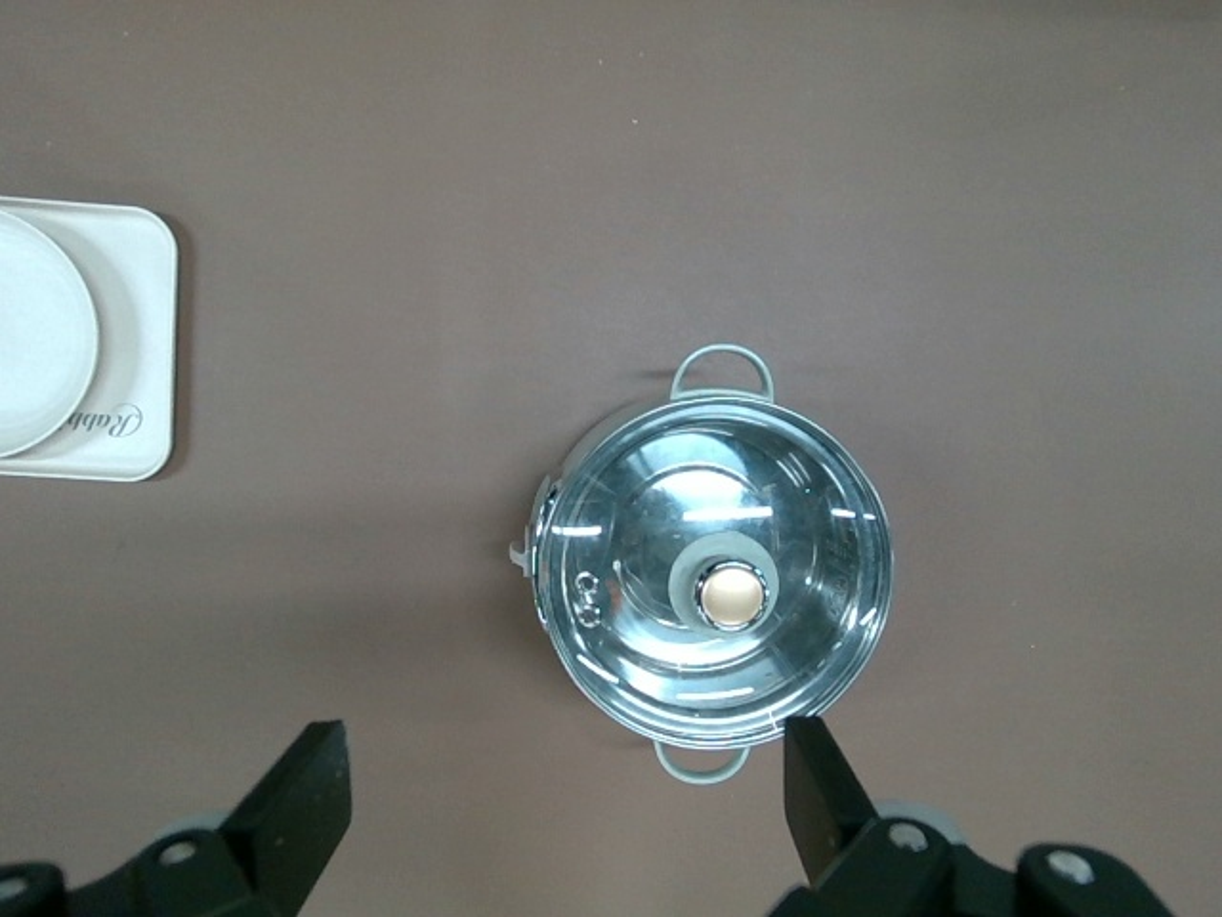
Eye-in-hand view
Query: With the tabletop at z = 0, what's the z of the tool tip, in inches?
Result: The tips are 18.1 inches up.
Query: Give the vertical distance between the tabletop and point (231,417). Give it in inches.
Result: Its height is 0.0 inches.
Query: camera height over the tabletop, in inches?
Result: The camera is at 24.3 inches.
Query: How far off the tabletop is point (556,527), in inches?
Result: Its height is 4.6 inches.
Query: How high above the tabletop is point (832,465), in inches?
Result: Its height is 4.9 inches.
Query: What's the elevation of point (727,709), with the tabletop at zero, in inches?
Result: Its height is 4.1 inches.
